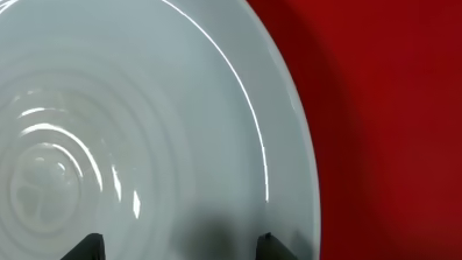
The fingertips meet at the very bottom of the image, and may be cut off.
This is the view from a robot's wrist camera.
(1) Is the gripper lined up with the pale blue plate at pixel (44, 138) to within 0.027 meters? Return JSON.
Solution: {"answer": false}
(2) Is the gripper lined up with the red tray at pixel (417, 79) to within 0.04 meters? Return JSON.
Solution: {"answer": false}
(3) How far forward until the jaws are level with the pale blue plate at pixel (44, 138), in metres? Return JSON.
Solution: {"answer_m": 0.045}
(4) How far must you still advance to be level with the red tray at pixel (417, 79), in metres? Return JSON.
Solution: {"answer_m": 0.028}
